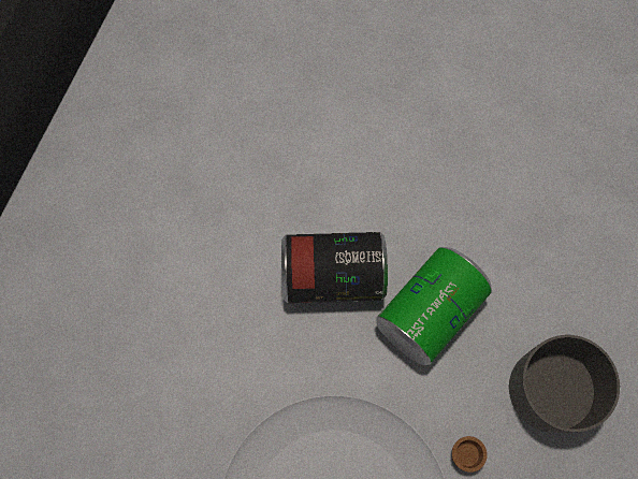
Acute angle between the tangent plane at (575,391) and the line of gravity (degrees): 90°
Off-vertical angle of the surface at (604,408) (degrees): 2°
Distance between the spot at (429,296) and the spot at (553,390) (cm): 17.7 cm
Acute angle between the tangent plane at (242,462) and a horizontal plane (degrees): 30°
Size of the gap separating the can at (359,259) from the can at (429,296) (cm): 0.8 cm
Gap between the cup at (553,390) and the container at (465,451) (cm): 5.2 cm
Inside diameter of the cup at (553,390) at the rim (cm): 9.1 cm
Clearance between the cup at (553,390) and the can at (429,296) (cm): 6.8 cm
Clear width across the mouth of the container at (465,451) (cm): 2.8 cm
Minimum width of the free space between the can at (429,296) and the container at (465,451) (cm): 8.2 cm
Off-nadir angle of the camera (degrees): 17°
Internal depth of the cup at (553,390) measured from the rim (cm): 6.3 cm
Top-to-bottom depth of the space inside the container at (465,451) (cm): 1.5 cm
